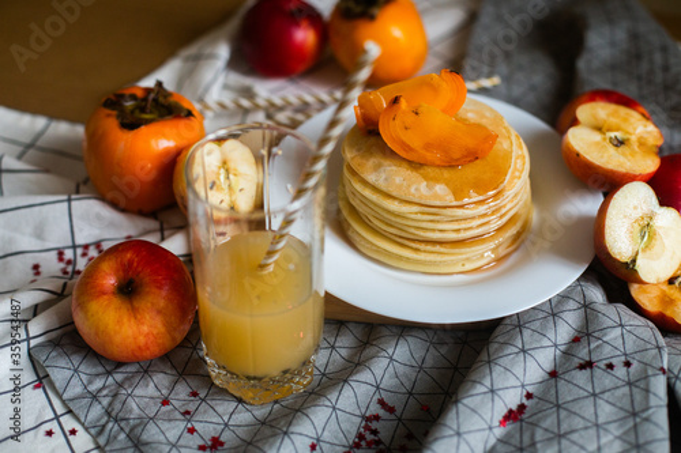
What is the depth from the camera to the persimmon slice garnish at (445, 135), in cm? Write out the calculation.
Opposite edges: (380, 115), (488, 154)
True size parallel to the image plane ≈ 7.4 cm
Size in pixels = sqrt((488 - 380)^2 + (154 - 115)^2) = 115 px
Focal length ≈ 950 px
Distance from the camera = focal length * true size / size in pixels = 950 * 7.4 / 115 = 61.1 cm
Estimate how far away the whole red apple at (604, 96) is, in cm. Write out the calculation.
Opposite edges: (556, 128), (649, 114)
True size parallel to the image plane ≈ 7.3 cm
Size in pixels = sqrt((649 - 556)^2 + (128 - 114)^2) = 94 px
Distance from the camera = focal length * true size / size in pixels = 950 * 7.3 / 94 = 73.8 cm
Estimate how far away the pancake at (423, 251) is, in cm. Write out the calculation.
Opposite edges: (341, 224), (531, 228)
True size parallel to the image plane ≈ 12.7 cm
Size in pixels = sqrt((531 - 341)^2 + (228 - 224)^2) = 190 px
Distance from the camera = focal length * true size / size in pixels = 950 * 12.7 / 190 = 63.5 cm
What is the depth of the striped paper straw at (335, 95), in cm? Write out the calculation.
Opposite edges: (197, 109), (498, 84)
True size parallel to the image plane ≈ 25.3 cm
Size in pixels = sqrt((498 - 197)^2 + (109 - 84)^2) = 302 px
Distance from the camera = focal length * true size / size in pixels = 950 * 25.3 / 302 = 79.6 cm
